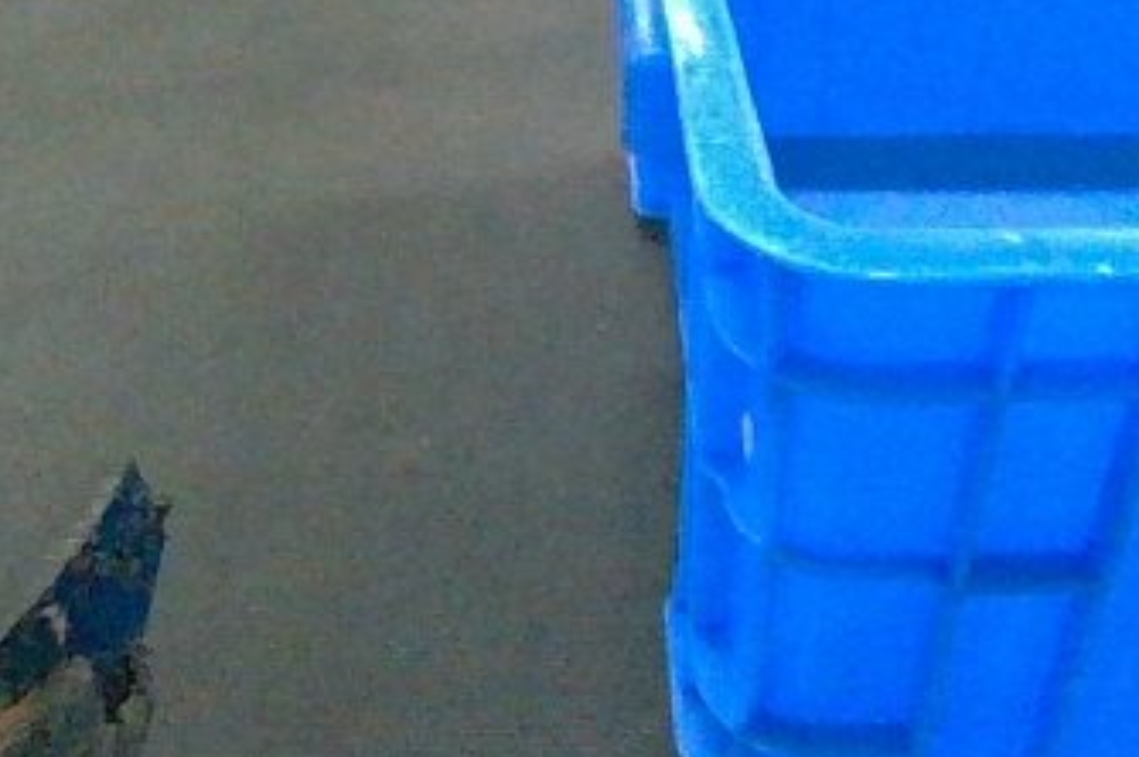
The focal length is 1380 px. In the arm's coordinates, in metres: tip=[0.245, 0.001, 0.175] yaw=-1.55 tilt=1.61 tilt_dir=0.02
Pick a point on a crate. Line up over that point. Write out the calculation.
Crate: pixel (1041, 516)
Where the gripper would land: below the picture
Error right in the picture ≈ 0.068 m
Error up in the picture ≈ 0.121 m
Picture right, in the arm's axes = (cos(yaw), sin(yaw)) = (cos(-1.55), sin(-1.55)) = (0.021, -1.000)
Picture up, in the arm's axes = (-sin(yaw), cos(yaw)) = (1.000, 0.021)
Move = error right * picture right + error up * picture up = 0.068 * (0.021, -1.000) + 0.121 * (1.000, 0.021) = (0.122, -0.065) m
Goal = tip + move = (0.245, 0.001) + (0.122, -0.065) = (0.367, -0.064) m
Distance to move = sqrt(0.122^2 + (-0.065)^2) = 0.138 m
Already lined up (within 0.02 m)? 0.138 >= 0.02, so no
